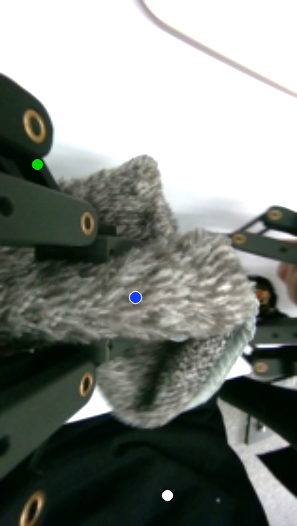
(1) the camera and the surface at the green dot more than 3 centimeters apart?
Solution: yes
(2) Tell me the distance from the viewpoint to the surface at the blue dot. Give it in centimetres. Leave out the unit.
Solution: 7.6
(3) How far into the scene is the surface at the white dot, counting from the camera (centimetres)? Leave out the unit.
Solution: 27.1
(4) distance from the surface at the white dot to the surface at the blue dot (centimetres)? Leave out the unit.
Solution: 30.0
